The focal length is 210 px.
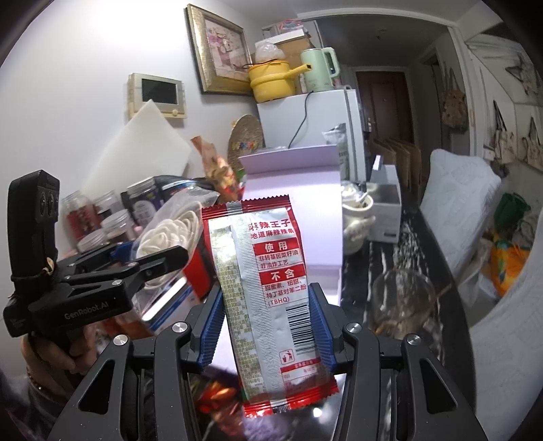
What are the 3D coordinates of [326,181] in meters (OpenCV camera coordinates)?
(0.126, -0.106, 0.422)

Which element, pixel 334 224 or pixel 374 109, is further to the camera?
pixel 374 109

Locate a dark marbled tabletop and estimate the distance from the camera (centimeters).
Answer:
(390, 258), 42.4 centimeters

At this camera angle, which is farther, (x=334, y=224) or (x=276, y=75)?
(x=276, y=75)

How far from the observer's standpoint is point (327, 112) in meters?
0.854

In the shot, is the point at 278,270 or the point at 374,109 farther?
the point at 374,109

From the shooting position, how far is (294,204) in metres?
0.429

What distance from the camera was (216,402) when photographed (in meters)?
0.199

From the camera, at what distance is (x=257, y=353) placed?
9.4 cm

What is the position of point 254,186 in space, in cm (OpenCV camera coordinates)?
(-3.0, -10.7, 48.6)

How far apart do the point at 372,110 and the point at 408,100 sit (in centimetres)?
72.2

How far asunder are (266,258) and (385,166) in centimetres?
61.4

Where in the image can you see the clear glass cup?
(404, 305)

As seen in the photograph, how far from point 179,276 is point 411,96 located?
402.8 centimetres

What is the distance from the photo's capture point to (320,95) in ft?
2.697

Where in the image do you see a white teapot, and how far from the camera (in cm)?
(356, 216), 39.9 cm

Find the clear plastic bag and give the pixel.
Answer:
[170,227]

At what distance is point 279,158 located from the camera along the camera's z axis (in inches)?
17.68

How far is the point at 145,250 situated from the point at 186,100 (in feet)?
2.344

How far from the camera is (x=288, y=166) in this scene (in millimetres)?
464

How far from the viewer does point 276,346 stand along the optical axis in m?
0.097

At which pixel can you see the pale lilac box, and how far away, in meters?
[292, 176], 0.458 meters
